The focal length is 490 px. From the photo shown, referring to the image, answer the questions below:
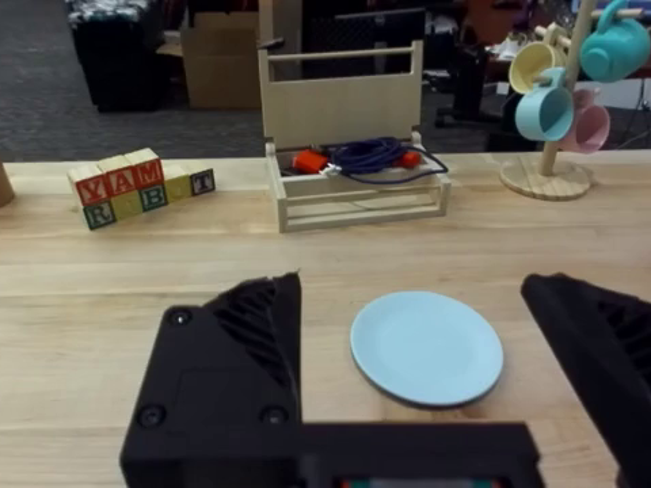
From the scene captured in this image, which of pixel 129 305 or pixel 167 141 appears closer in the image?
pixel 129 305

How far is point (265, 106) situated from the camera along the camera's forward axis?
0.548m

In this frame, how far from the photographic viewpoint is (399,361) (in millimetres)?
376

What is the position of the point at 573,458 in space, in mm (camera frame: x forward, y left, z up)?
(318, -156, -136)

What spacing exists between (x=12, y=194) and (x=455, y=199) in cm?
51.9

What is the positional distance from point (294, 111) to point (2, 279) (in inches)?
13.54

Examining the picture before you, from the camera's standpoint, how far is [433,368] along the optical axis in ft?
1.212

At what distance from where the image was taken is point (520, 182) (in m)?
0.594

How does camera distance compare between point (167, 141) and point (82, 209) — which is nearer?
point (82, 209)

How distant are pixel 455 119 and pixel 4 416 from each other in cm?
291.2

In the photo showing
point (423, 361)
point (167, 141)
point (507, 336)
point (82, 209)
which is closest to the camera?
point (423, 361)

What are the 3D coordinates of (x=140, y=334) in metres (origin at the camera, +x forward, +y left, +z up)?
(0.398, 0.152, -0.074)

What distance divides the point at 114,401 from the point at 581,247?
44.6 cm

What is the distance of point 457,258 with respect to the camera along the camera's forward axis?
0.487 meters

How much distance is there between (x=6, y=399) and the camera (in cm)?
34.3

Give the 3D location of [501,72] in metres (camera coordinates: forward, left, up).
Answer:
(1.387, -0.481, 0.471)

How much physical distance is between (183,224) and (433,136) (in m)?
2.487

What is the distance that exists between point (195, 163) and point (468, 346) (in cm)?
38.8

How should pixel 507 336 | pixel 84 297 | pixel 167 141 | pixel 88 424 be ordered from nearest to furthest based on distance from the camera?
pixel 88 424 → pixel 507 336 → pixel 84 297 → pixel 167 141

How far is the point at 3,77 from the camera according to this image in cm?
359.2

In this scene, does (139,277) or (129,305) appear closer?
(129,305)

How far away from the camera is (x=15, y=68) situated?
148.68 inches

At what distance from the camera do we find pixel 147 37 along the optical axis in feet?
9.697
